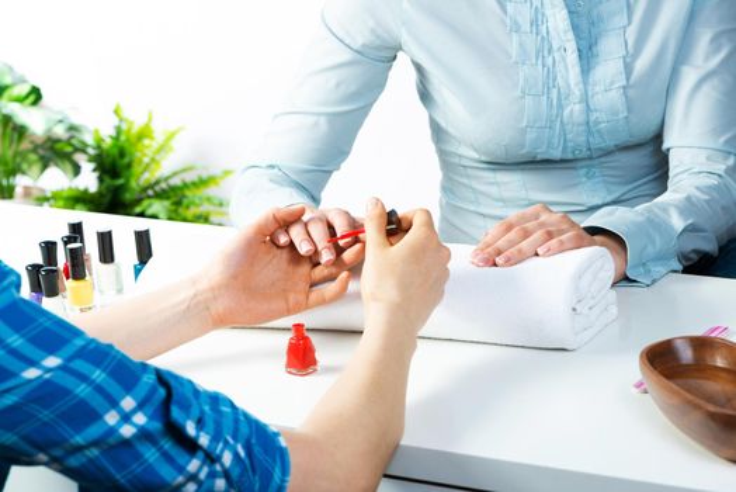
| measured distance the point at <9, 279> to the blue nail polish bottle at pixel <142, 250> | 0.57 meters |
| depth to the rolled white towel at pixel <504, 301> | 1.51 meters |
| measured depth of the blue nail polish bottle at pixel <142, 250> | 1.69 meters |
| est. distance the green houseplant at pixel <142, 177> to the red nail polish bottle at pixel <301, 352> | 2.13 meters |
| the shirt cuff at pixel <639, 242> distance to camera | 1.67 meters |
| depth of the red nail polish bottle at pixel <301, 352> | 1.46 meters |
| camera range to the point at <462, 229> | 2.10 meters |
